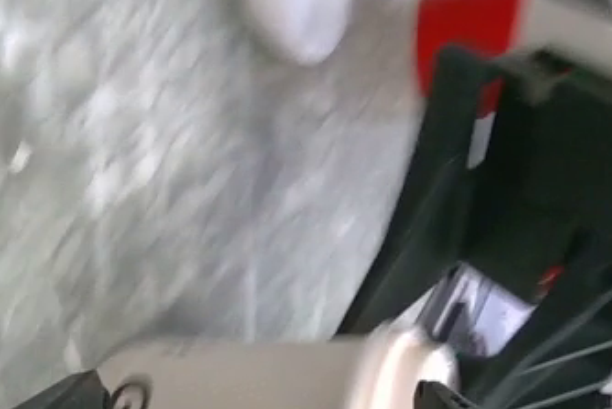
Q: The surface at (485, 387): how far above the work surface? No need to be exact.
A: 13 cm
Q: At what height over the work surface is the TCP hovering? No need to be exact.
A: 11 cm
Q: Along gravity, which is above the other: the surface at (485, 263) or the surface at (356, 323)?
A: the surface at (485, 263)
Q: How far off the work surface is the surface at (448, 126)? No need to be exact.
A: 11 cm
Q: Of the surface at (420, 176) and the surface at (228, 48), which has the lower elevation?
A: the surface at (228, 48)
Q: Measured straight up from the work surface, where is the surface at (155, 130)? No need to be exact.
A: 0 cm
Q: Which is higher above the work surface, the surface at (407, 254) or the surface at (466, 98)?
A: the surface at (466, 98)
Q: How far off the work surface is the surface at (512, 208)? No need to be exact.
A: 13 cm
